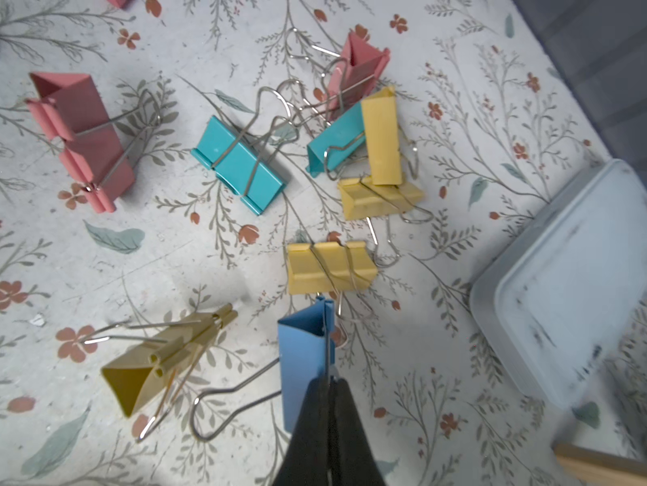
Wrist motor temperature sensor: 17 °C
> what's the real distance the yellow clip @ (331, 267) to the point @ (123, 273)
10.9 centimeters.
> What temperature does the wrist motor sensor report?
The wrist motor sensor reports 17 °C.
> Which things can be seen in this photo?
Pink, teal, yellow and blue binder clips, a pale rounded box-like object, and dark gripper tips are in view.
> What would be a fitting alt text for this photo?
A gripper reaches down among colorful binder clips scattered on a floral surface.
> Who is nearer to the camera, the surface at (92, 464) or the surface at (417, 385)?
The surface at (92, 464).
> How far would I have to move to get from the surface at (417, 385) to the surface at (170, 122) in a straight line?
21.6 centimeters.
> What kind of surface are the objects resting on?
A white floral-patterned surface
